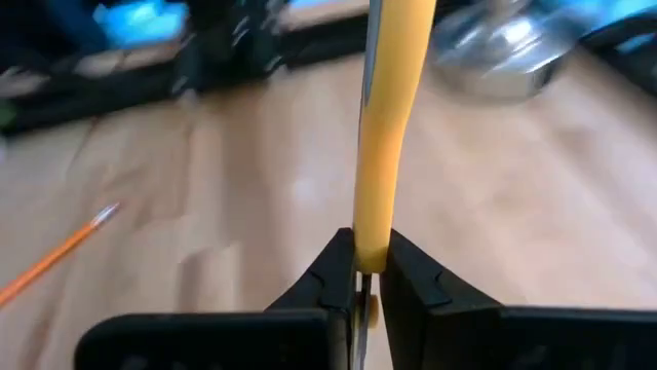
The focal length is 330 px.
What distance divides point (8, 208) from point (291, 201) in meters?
0.27

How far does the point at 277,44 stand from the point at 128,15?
1.212ft

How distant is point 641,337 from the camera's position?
0.116 feet

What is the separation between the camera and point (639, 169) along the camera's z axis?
247 mm

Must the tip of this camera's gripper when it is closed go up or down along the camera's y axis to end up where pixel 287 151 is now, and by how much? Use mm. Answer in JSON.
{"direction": "up", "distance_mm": 51}

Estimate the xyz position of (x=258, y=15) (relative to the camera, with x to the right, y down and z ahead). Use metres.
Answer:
(-0.091, -0.201, 0.393)

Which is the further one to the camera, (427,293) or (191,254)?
(191,254)

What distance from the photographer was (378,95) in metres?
0.07

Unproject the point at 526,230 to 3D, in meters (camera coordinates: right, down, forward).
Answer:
(0.131, 0.030, 0.228)

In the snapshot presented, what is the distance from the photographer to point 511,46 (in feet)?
0.99

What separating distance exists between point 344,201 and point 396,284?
0.19 meters

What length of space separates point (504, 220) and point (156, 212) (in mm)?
277

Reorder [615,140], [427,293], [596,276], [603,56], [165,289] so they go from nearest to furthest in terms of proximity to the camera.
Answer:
[427,293] → [596,276] → [165,289] → [615,140] → [603,56]

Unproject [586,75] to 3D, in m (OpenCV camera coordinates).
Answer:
(0.243, -0.108, 0.321)

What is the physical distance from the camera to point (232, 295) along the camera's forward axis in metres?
0.23

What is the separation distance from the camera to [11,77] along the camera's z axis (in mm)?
346

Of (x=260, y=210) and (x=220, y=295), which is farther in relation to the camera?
(x=260, y=210)

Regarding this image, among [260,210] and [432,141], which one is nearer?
[260,210]

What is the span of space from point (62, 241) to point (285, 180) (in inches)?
7.64

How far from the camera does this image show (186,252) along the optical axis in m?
0.26

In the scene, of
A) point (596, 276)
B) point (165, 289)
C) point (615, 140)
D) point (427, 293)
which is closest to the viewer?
point (427, 293)

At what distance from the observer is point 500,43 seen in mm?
306

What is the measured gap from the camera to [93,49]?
1.673ft

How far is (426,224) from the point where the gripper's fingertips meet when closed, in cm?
14.4

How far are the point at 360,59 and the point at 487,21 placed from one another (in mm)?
139

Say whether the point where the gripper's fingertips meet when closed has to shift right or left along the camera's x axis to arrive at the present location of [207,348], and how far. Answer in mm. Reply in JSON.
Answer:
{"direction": "left", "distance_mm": 24}

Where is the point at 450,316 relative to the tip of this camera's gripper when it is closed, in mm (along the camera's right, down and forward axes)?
(8, 3, -54)
